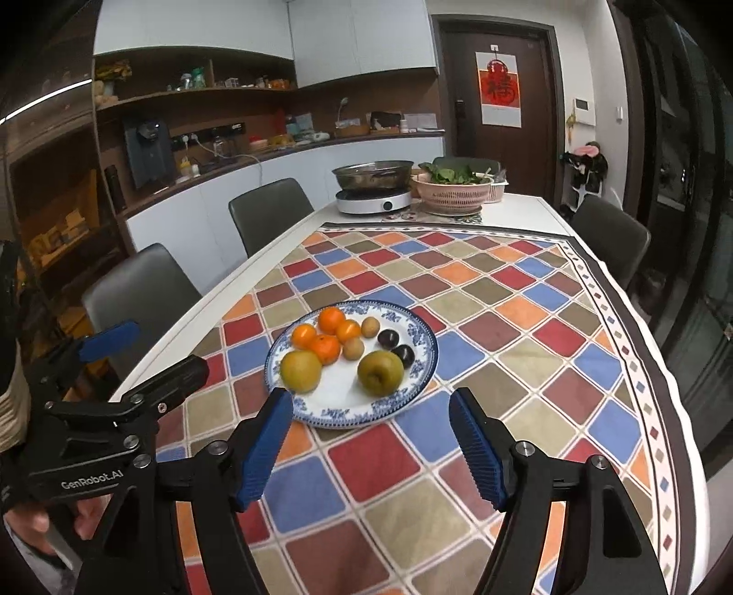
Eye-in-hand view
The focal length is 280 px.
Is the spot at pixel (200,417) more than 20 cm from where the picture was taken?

Yes.

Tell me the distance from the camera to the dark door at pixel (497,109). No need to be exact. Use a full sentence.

The camera sees the dark door at pixel (497,109) at a depth of 164 cm.

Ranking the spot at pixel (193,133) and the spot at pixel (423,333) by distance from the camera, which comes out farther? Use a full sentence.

Of the spot at pixel (193,133) and the spot at pixel (423,333), the more distant from the viewpoint is the spot at pixel (193,133).

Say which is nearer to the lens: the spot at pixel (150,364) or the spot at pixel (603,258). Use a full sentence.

Looking at the spot at pixel (150,364) and the spot at pixel (603,258), the camera sits closer to the spot at pixel (150,364).

